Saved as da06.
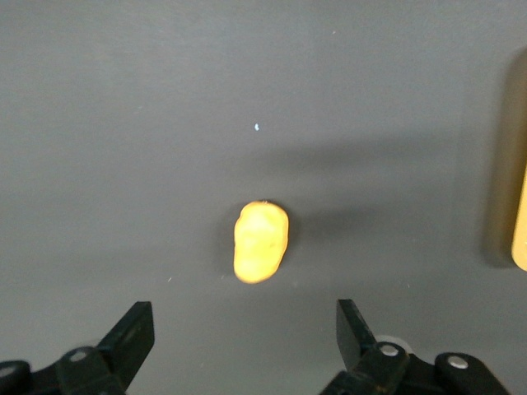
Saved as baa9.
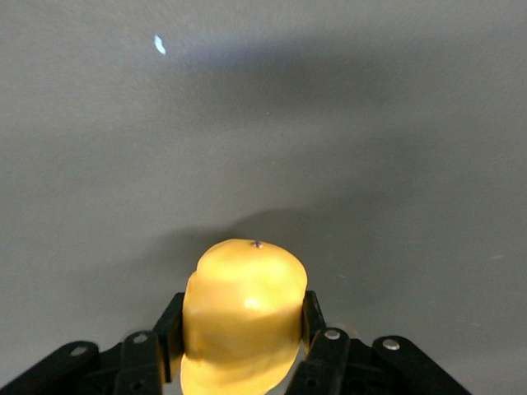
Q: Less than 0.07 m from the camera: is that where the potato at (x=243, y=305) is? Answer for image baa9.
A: nope
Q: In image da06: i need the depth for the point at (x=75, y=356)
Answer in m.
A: The camera is 0.104 m from the point at (x=75, y=356).
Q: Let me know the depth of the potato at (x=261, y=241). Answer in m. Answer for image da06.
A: 0.337 m from the camera.
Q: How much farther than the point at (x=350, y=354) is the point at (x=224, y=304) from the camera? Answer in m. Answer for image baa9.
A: The point at (x=224, y=304) is farther by 0.024 m.
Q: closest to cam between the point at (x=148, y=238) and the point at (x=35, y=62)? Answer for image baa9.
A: The point at (x=35, y=62) is closer.
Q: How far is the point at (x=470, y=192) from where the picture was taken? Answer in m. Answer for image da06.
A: Around 0.372 m.
